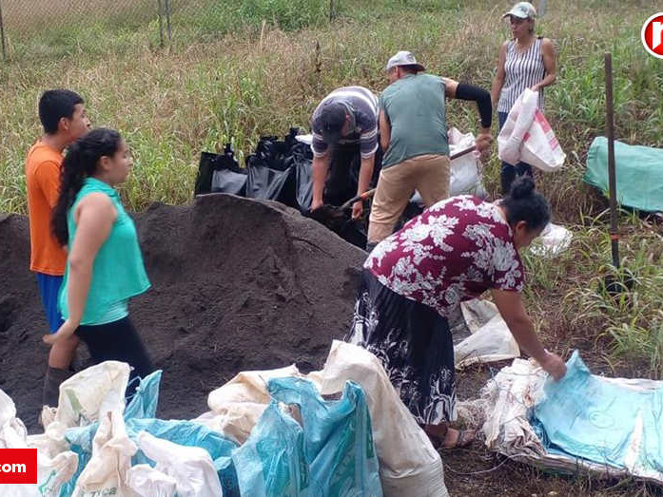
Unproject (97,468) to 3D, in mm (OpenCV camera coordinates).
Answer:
(-646, 607, 2315)

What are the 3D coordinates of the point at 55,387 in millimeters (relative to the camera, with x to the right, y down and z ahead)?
(-1096, 552, 3327)

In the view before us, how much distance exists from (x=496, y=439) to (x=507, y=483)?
17cm

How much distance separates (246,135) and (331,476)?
473cm

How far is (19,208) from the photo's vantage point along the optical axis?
232 inches

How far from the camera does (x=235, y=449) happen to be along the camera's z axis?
2.59m

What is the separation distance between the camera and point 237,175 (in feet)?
18.2

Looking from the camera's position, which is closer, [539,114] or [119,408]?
[119,408]

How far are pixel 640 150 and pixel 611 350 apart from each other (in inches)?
94.4

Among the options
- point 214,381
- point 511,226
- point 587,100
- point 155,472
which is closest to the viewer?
point 155,472

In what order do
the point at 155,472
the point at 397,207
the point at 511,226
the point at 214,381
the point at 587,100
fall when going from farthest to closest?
1. the point at 587,100
2. the point at 397,207
3. the point at 214,381
4. the point at 511,226
5. the point at 155,472

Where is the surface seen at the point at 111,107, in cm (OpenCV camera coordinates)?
(-195, -125, 744)

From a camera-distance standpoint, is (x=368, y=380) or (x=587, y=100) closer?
(x=368, y=380)

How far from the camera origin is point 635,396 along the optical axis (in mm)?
3555

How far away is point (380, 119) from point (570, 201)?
1828 millimetres

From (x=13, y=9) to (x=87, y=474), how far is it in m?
11.0

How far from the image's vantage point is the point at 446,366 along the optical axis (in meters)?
3.24

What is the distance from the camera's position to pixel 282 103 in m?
7.22

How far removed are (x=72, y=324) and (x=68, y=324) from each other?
2cm

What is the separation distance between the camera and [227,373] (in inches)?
163

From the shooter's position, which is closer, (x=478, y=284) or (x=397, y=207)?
(x=478, y=284)

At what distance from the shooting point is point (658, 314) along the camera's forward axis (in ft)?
13.7

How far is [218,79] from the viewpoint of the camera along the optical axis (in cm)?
748
